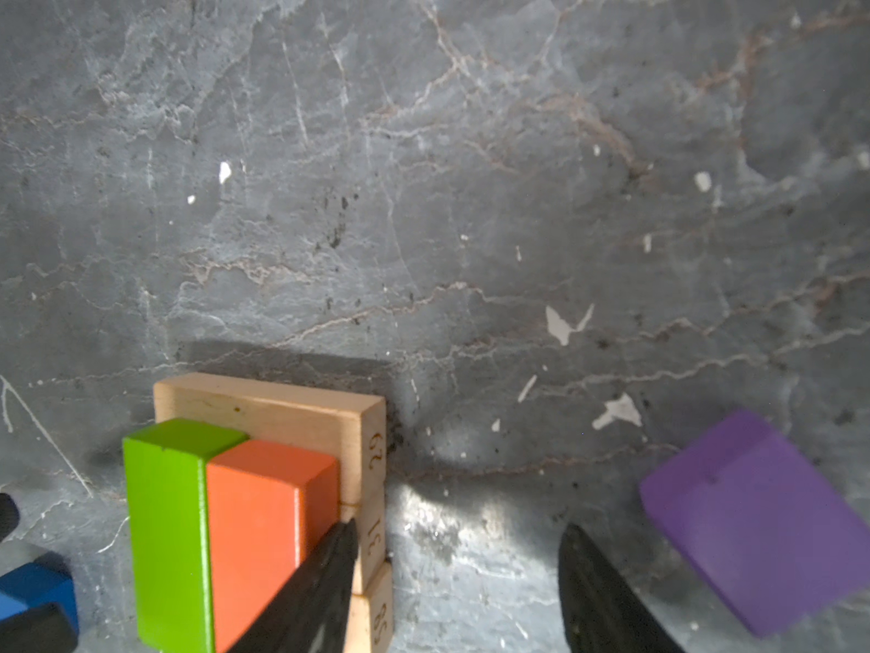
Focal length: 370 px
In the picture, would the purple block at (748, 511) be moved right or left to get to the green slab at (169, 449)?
left
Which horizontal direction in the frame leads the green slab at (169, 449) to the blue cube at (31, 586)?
left
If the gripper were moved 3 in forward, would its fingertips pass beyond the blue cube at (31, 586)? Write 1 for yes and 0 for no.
1
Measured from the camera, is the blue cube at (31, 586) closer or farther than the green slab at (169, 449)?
farther
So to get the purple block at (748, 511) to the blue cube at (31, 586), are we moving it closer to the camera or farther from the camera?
farther
